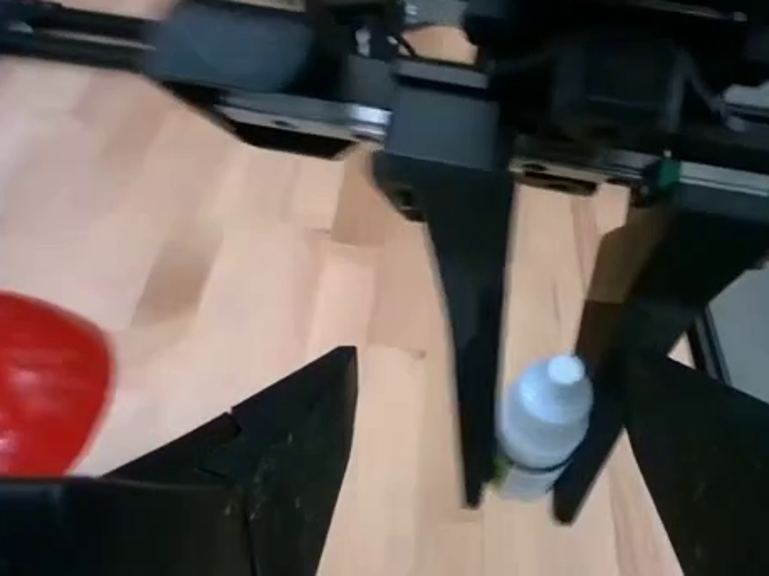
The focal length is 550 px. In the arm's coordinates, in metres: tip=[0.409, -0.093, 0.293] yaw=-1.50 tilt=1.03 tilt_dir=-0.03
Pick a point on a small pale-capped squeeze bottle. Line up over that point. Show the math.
Small pale-capped squeeze bottle: pixel (544, 425)
Going straight down, the gripper lands at: (480, 403)
Gap right in the picture: about 0.006 m
Gap up in the picture: about -0.015 m
Picture right, in the arm's axes = (cos(yaw), sin(yaw)) = (cos(-1.50), sin(-1.50)) = (0.071, -0.997)
Picture up, in the arm's axes = (-sin(yaw), cos(yaw)) = (0.997, 0.071)
Move = gap right * picture right + gap up * picture up = 0.006 * (0.071, -0.997) + (-0.015) * (0.997, 0.071) = (-0.015, -0.007) m
New position = tip + move = (0.409, -0.093) + (-0.015, -0.007) = (0.394, -0.100) m
Distance to move = sqrt((-0.015)^2 + (-0.007)^2) = 0.017 m
Already lined up (within 0.02 m)? 0.017 < 0.02, so yes
